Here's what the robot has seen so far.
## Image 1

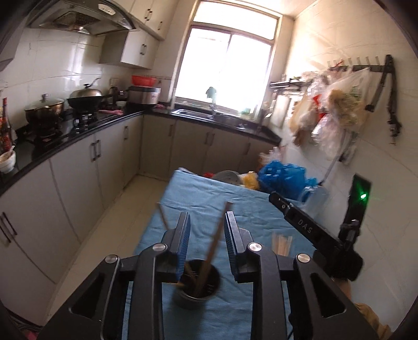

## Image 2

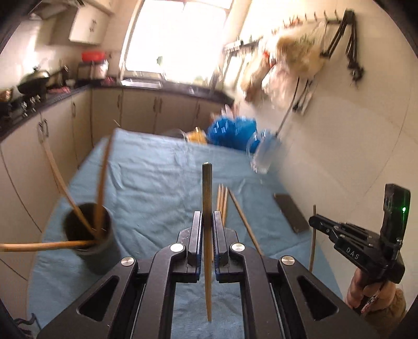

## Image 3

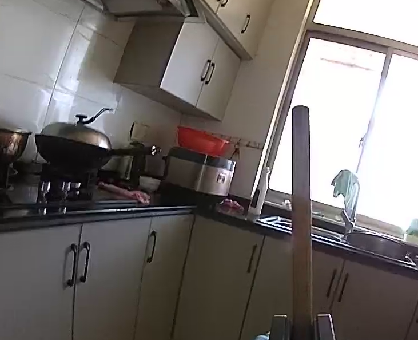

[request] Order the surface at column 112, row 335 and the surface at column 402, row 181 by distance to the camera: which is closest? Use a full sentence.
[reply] The surface at column 112, row 335 and the surface at column 402, row 181 differ in depth, and the closer of them is the surface at column 112, row 335.
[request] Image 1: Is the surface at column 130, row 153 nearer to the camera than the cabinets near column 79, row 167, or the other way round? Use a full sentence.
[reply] Checking the cabinets near column 79, row 167 against the surface at column 130, row 153, the one with less depth is the cabinets near column 79, row 167.
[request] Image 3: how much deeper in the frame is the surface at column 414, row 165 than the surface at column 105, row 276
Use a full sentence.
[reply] The depth gap between the surface at column 105, row 276 and the farther surface at column 414, row 165 is 699 mm.
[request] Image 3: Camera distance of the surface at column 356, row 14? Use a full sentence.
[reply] Seen from the camera, the surface at column 356, row 14 lies at a depth of 2089 mm.
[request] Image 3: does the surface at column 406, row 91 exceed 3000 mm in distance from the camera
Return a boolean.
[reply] False
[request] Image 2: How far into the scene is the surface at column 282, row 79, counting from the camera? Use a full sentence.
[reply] From the lens, the surface at column 282, row 79 is about 663 mm away.
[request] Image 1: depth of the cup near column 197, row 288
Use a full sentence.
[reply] The estimated depth of the cup near column 197, row 288 from the camera is 240 mm.
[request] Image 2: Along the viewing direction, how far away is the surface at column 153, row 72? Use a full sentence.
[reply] From the lens, the surface at column 153, row 72 is about 1641 mm away.
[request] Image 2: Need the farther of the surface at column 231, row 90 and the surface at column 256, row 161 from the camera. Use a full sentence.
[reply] Depth comparison of the surface at column 231, row 90 and the surface at column 256, row 161: the farther is the surface at column 231, row 90.
